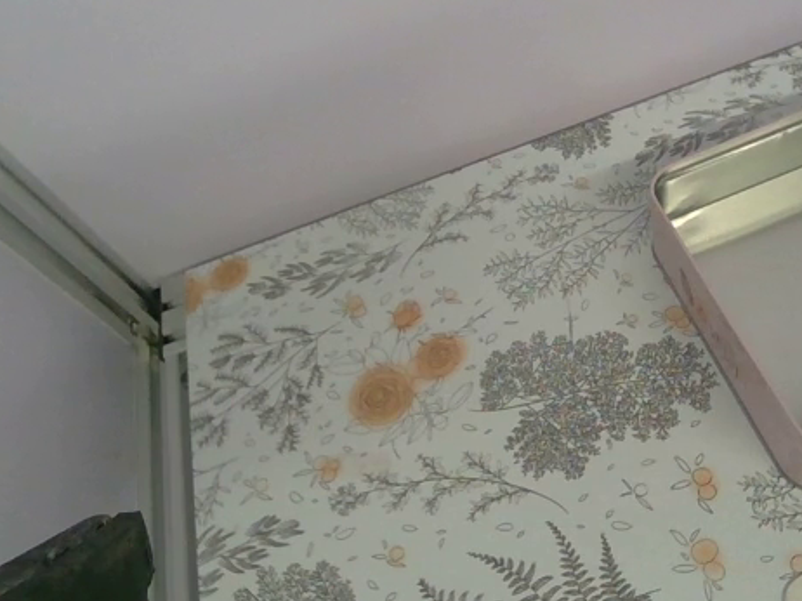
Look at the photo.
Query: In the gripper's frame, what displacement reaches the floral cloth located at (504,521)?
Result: 0.2 inches right, 8.1 inches down and 9.0 inches forward
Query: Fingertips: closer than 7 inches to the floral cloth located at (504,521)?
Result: No
